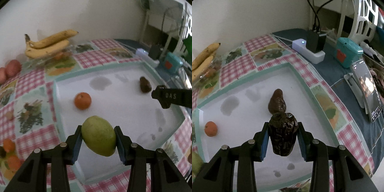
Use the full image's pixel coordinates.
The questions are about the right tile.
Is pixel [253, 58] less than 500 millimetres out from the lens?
yes
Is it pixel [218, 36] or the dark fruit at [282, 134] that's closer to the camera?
the dark fruit at [282, 134]
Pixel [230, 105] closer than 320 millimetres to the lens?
yes
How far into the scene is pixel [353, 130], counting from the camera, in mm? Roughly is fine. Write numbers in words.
one hundred sixty millimetres
